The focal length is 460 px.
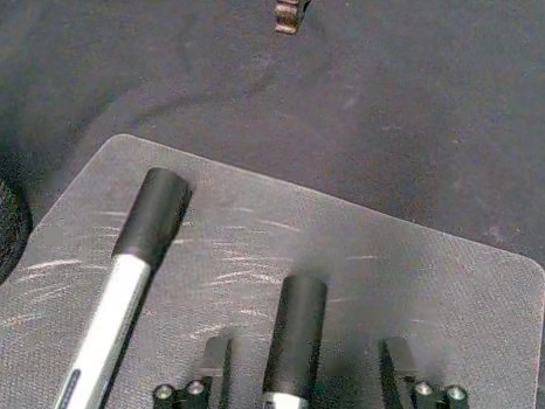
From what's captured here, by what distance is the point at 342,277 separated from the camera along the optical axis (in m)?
0.203

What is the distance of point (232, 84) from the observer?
275mm

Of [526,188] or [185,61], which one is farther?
[185,61]

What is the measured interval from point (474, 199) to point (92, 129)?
0.207 metres

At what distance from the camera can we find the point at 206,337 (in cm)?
19.0

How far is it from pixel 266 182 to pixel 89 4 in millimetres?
202

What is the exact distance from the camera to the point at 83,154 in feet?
0.817

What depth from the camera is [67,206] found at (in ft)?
0.754

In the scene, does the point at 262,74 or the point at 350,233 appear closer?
the point at 350,233

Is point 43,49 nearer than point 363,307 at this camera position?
No

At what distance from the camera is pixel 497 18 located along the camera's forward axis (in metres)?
0.300

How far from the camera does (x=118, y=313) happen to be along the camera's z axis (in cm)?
18.4

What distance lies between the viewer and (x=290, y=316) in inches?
6.57

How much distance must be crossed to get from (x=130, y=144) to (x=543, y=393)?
0.225m

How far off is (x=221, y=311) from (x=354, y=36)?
0.649 feet

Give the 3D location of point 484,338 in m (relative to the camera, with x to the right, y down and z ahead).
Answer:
(0.088, 0.055, 0.187)

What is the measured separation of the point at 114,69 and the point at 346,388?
8.97 inches

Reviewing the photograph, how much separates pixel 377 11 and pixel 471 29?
2.48 inches

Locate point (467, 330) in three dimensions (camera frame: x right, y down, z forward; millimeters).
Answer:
(81, 53, 189)

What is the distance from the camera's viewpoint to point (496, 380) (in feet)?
0.583

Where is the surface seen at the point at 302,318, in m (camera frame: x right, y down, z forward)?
(0.011, 0.041, 0.166)
